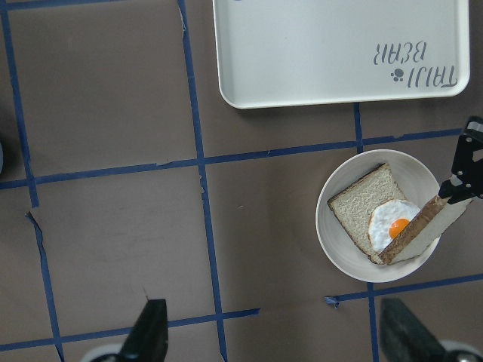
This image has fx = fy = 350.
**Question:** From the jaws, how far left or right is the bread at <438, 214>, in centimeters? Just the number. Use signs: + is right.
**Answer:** 21.9

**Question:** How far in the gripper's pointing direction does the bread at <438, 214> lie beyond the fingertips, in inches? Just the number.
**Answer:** 10.2

